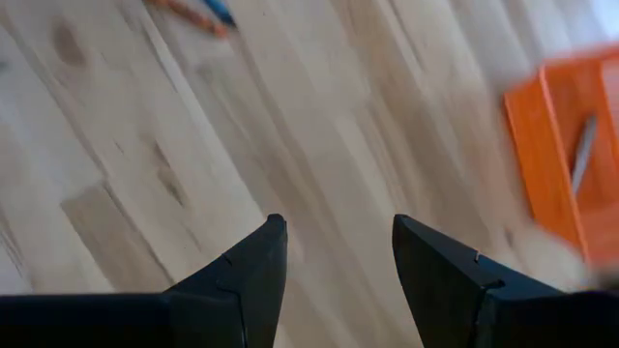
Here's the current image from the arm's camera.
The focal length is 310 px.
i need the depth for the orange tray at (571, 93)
27.5 cm
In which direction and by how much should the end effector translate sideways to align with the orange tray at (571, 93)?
right 21.5 cm
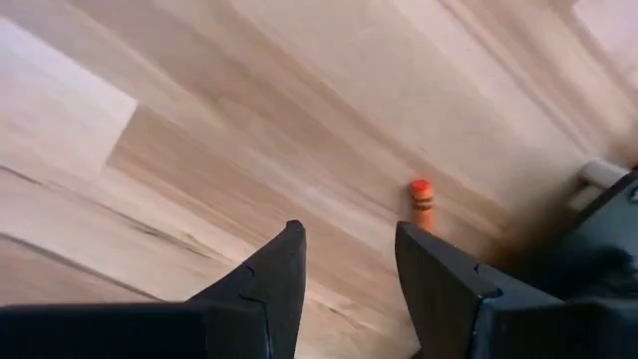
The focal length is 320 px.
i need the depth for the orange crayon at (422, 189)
15.2 cm
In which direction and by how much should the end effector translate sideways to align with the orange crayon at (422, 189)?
right 3.5 cm
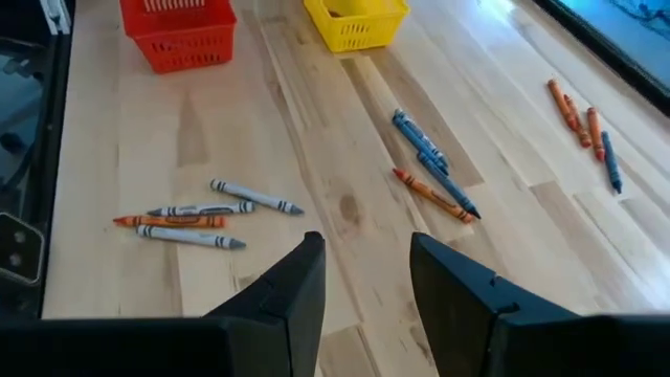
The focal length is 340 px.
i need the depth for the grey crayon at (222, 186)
31.8 cm
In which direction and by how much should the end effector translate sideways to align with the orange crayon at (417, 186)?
right 6.5 cm
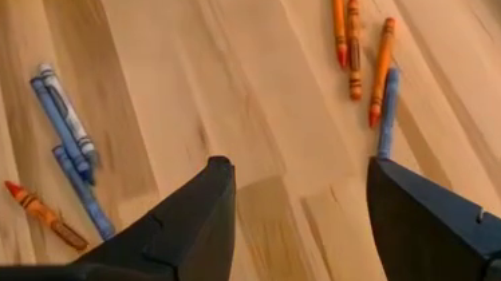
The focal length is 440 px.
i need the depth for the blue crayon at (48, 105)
31.1 cm
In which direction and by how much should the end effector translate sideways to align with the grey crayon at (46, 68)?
left 17.5 cm
